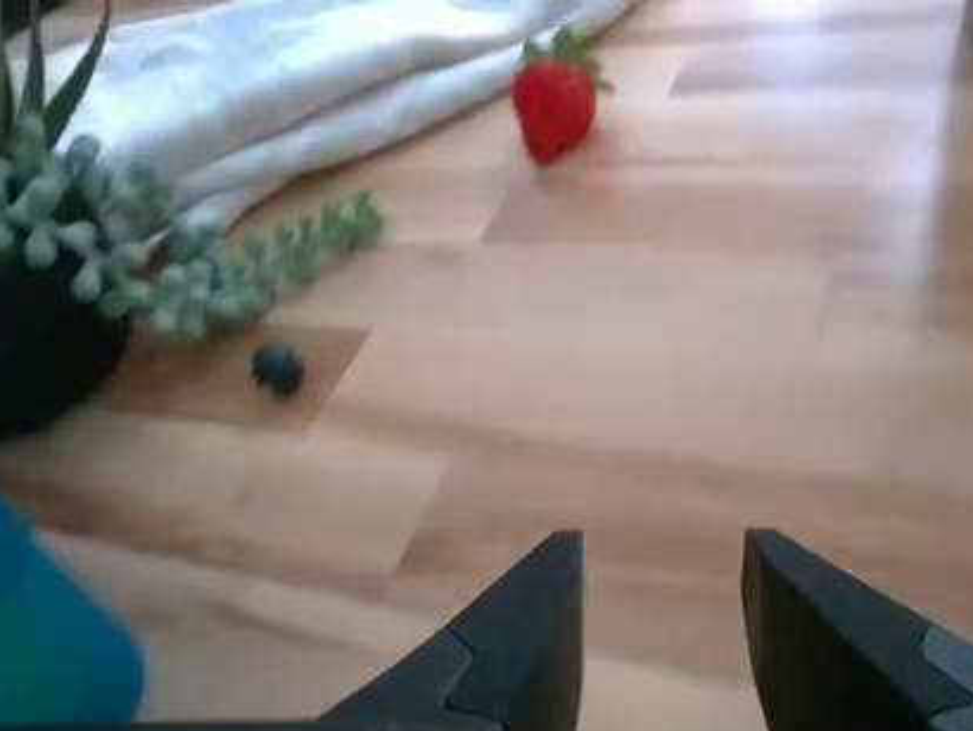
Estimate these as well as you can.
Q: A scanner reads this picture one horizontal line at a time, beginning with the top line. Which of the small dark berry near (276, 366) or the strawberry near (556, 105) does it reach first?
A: the strawberry
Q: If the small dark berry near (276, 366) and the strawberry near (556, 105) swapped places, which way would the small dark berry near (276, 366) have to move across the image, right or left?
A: right
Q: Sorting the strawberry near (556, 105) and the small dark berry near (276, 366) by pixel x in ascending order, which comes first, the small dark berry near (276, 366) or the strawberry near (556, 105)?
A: the small dark berry
